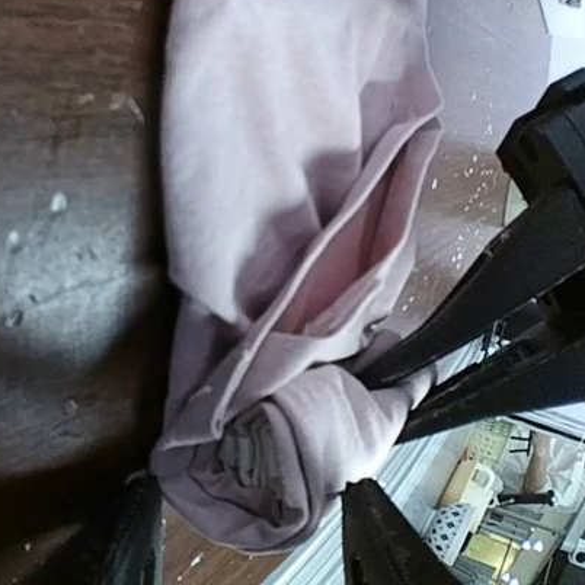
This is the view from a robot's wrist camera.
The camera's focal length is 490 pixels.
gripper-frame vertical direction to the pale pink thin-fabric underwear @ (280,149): Up
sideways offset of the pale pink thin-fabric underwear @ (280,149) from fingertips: Right: 0.4 centimetres
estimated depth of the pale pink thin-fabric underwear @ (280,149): 8.7 centimetres
